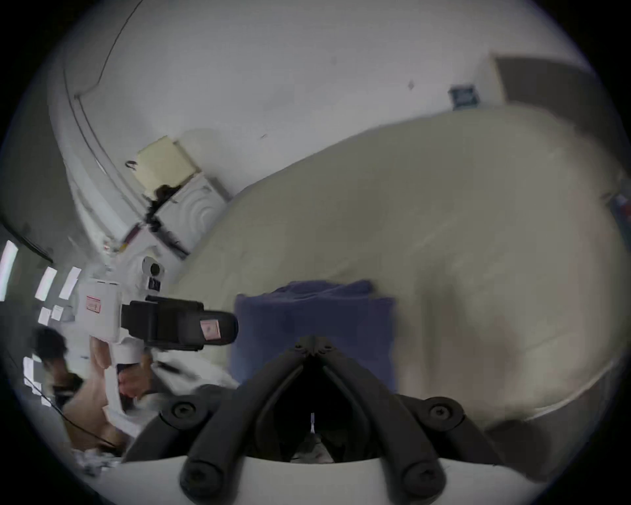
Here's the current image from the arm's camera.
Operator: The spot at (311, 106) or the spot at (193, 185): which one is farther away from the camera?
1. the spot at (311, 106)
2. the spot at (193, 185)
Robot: 2
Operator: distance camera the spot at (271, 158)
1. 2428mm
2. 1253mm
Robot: 2
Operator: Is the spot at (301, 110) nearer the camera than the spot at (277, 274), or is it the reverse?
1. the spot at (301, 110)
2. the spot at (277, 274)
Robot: 2
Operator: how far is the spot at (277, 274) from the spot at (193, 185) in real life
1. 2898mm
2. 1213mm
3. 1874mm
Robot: 2
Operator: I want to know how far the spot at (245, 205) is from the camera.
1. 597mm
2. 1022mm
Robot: 2
